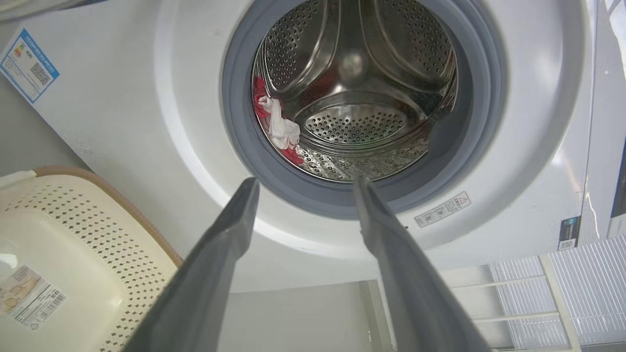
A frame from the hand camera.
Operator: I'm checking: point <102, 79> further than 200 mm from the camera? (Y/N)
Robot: Y.
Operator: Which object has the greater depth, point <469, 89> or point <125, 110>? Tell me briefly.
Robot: Point <125, 110> is the more distant one.
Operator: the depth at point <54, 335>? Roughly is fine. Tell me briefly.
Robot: Roughly 335 mm.
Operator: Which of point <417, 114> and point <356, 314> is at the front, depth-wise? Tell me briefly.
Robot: Pretty sure it's point <417, 114>.
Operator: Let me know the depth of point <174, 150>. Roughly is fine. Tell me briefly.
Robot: The depth is 360 mm.
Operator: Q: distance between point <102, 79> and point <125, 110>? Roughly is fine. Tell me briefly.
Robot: Somewhere around 47 mm.
